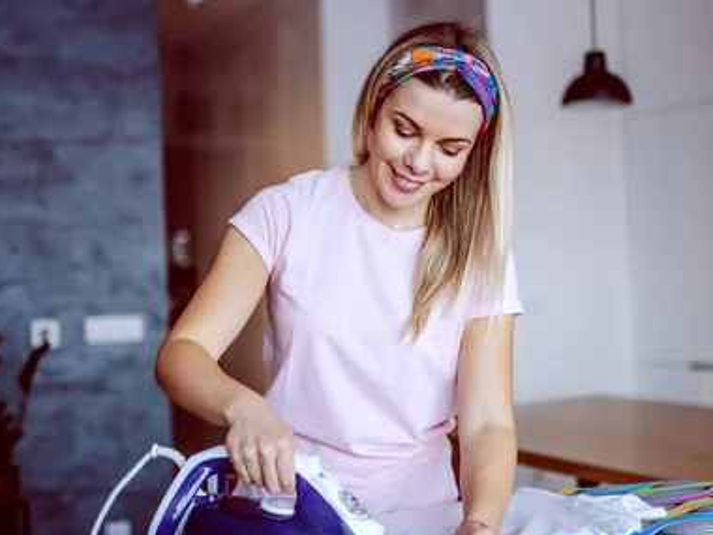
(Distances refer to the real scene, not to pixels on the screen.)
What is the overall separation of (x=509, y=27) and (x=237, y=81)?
2335 mm

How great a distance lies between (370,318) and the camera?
132 cm

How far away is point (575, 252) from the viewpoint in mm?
4629

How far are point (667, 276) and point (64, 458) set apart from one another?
2804 mm

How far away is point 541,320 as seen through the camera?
14.9 feet

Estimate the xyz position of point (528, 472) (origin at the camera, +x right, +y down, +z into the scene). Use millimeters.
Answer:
(787, 937, 4463)

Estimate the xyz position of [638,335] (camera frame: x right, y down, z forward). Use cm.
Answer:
(138, 33, 475)

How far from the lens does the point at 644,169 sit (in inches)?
183

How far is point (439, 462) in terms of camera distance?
4.53ft

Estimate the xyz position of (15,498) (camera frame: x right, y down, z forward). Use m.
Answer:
(-1.02, 0.69, 2.95)

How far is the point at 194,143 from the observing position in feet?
22.4

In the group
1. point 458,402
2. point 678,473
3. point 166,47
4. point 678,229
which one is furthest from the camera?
point 166,47

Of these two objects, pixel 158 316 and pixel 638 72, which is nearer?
pixel 158 316

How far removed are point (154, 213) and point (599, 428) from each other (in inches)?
68.0

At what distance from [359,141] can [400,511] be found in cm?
51

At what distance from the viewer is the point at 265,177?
5.74 m

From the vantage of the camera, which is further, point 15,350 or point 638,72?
point 638,72

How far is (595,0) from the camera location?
15.3ft

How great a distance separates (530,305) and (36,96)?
235 cm

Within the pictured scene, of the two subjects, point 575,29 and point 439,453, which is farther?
point 575,29

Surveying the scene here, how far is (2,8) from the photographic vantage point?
3.30 meters

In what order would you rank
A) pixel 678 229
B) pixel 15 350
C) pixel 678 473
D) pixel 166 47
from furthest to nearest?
pixel 166 47
pixel 678 229
pixel 15 350
pixel 678 473

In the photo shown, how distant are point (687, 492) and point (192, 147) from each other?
5.85 metres
